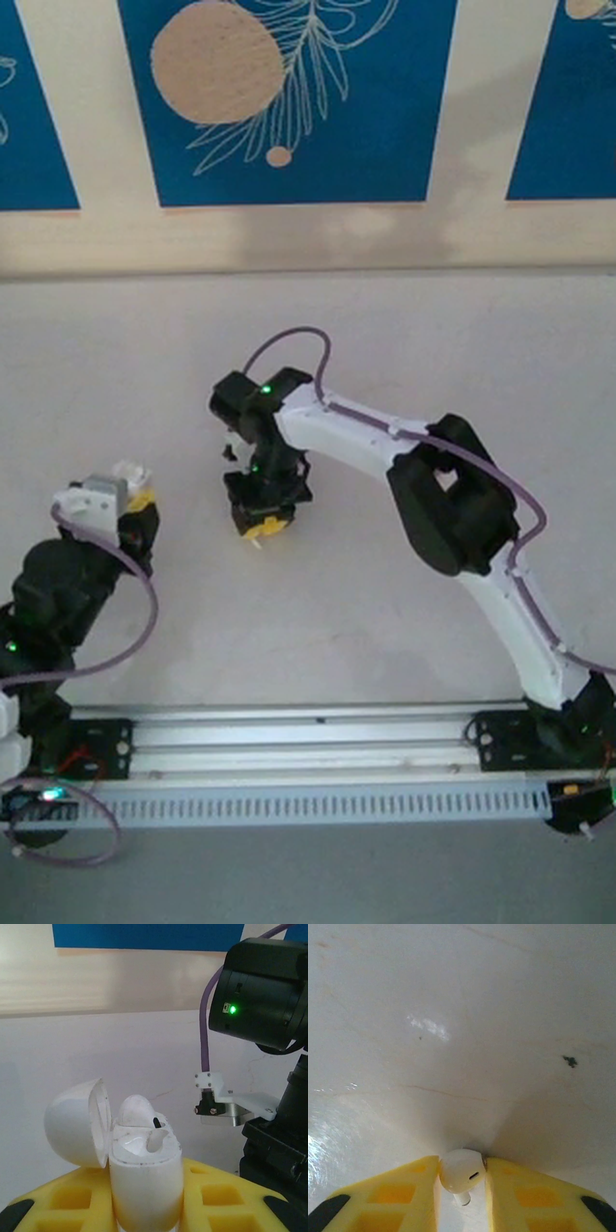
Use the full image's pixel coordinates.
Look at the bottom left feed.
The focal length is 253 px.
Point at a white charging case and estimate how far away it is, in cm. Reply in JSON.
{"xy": [145, 1183], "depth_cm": 6.0}
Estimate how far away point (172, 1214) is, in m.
0.07
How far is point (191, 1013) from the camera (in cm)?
60.2
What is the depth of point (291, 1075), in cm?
18.8
